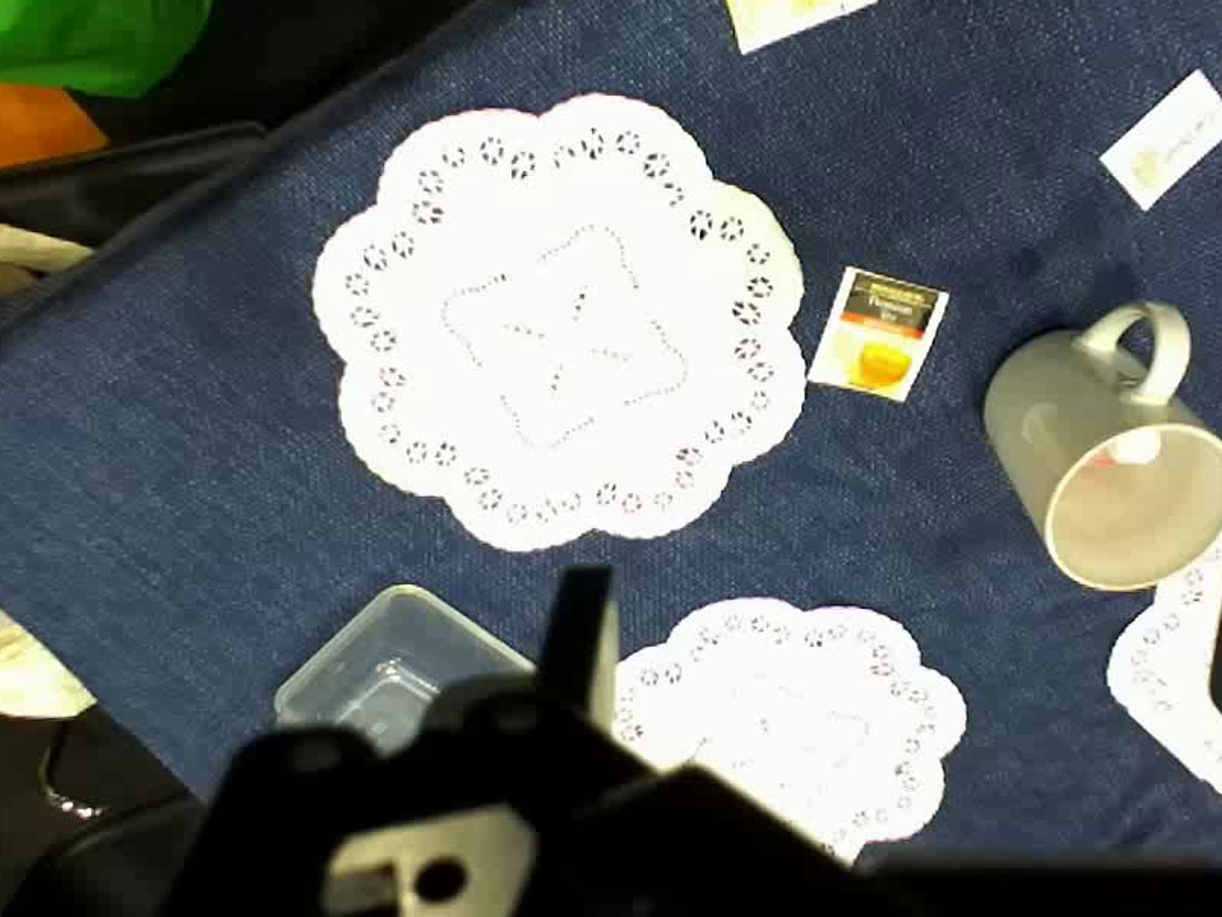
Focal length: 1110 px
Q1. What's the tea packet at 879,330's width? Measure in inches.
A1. 2.2

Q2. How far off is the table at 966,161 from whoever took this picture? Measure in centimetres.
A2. 54.1

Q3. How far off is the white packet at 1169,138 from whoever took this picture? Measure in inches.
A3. 21.3

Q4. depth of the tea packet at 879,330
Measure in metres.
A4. 0.580

